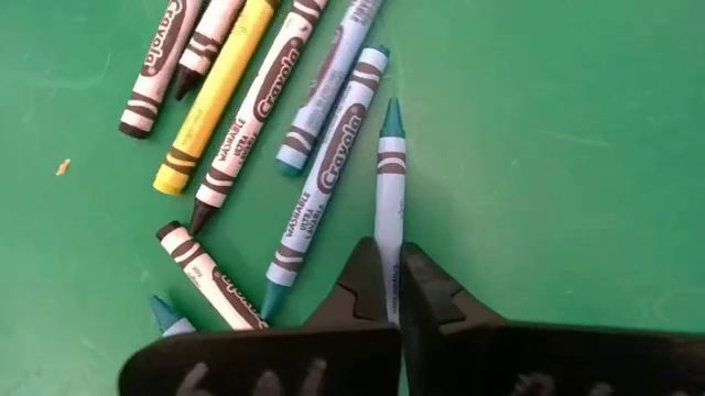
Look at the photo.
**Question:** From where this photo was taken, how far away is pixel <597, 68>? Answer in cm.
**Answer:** 9.6 cm

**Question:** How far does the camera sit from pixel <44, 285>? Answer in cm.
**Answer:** 10.6 cm

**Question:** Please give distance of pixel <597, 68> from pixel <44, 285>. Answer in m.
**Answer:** 0.171 m

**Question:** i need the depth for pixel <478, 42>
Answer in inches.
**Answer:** 3.9 in

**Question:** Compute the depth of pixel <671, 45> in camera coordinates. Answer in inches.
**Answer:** 3.7 in

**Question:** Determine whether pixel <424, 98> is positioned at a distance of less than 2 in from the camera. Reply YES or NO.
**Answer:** NO

